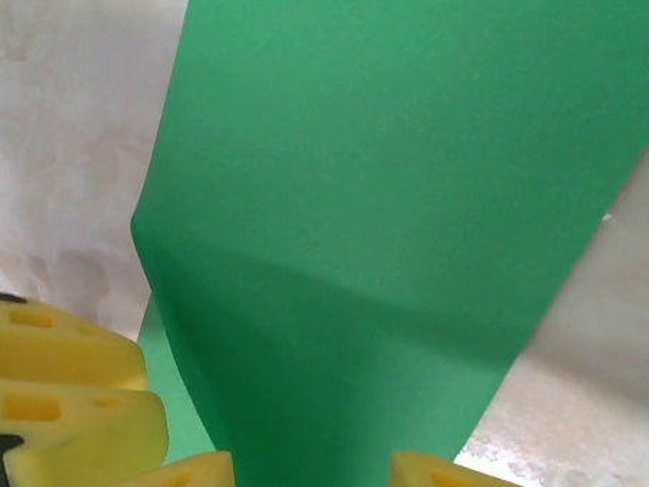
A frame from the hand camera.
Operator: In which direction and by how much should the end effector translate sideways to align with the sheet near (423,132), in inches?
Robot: right by 0.9 inches
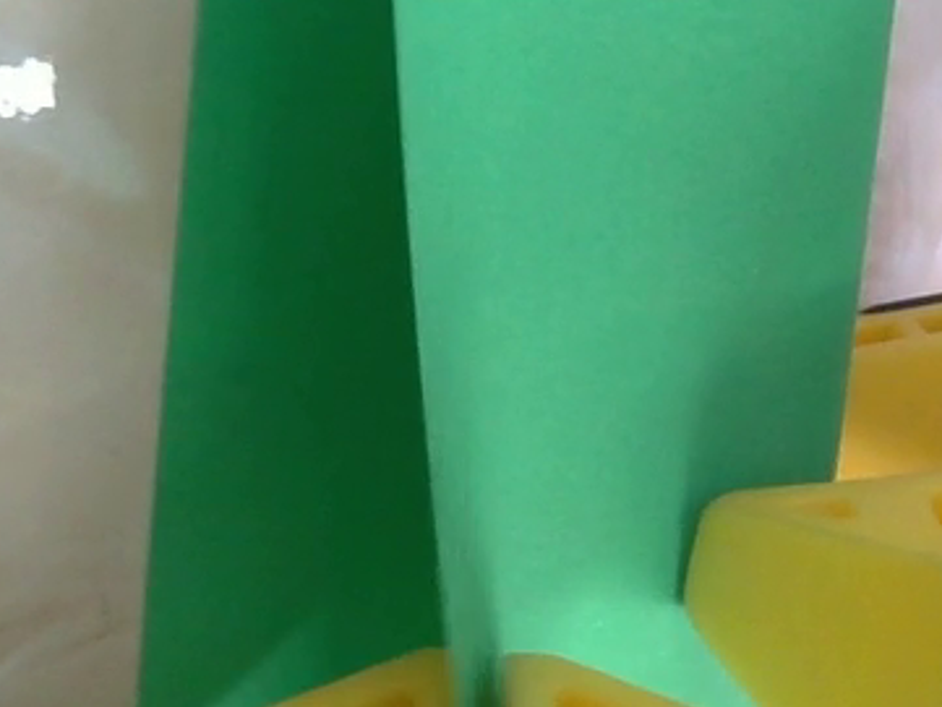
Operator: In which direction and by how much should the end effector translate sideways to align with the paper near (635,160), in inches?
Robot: right by 0.5 inches
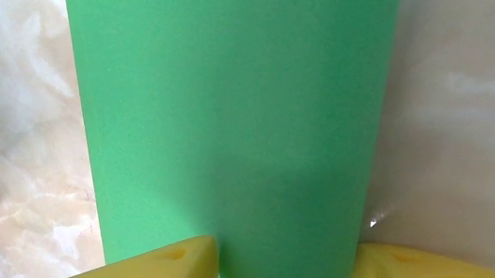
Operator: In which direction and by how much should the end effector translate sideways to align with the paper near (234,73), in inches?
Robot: left by 0.5 inches
